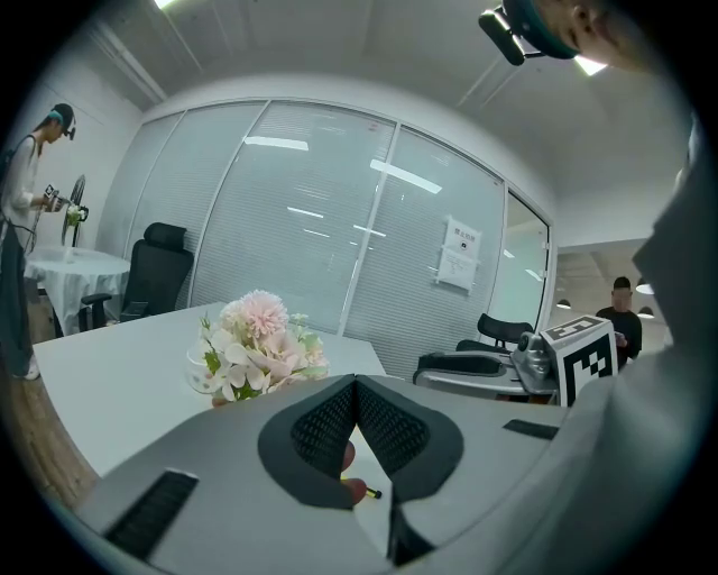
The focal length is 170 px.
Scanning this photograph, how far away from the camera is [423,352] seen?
1122 millimetres

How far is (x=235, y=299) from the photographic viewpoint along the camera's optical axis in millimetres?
960

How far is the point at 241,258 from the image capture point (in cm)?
95.3

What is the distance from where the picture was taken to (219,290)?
37.16 inches

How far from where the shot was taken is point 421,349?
1119mm

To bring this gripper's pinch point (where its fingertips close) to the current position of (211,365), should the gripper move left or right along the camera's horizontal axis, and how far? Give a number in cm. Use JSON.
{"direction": "left", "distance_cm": 16.5}

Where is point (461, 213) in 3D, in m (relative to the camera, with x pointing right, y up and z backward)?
(0.776, 0.551, -1.110)

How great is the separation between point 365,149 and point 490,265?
51.28 inches

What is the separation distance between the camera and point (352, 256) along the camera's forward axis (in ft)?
3.388

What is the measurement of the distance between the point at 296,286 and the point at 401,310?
0.680 meters

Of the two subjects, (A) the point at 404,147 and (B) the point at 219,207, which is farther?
(A) the point at 404,147

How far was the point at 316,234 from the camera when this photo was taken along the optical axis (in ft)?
3.283

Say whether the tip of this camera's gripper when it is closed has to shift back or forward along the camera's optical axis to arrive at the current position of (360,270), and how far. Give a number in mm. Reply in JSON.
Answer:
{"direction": "forward", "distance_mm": 931}

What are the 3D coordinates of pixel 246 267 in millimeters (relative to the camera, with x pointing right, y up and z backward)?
(-717, 120, -960)

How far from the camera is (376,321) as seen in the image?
106.9 centimetres

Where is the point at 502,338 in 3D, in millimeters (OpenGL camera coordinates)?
(862, -314, -819)

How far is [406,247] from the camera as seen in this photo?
107.0 centimetres

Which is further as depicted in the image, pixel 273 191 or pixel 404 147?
pixel 404 147

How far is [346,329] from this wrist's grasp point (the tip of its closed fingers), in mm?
967

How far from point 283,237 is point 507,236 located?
1.815 m

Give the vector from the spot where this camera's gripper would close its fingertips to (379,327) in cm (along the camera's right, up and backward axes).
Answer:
(12.6, -21.1, -96.4)

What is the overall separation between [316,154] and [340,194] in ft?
1.185

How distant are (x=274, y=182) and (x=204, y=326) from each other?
46.03 inches

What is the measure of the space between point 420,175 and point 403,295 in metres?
0.877

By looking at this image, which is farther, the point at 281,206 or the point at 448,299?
the point at 448,299
